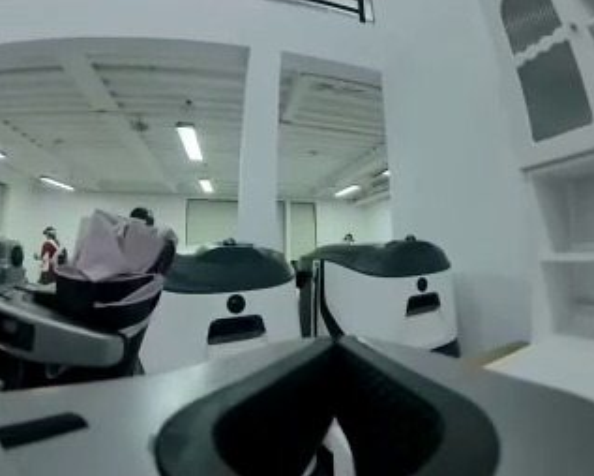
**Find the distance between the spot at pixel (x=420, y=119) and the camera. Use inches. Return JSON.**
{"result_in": 55.2}

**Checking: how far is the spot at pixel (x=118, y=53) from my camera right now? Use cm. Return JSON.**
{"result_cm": 149.9}

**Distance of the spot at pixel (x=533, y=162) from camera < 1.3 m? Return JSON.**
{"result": true}

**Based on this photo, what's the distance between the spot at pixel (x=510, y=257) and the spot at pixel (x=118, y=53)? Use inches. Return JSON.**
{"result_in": 96.2}

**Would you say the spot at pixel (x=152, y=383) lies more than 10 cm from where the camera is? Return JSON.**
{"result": false}

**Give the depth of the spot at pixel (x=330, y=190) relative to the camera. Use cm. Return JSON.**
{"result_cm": 506.4}

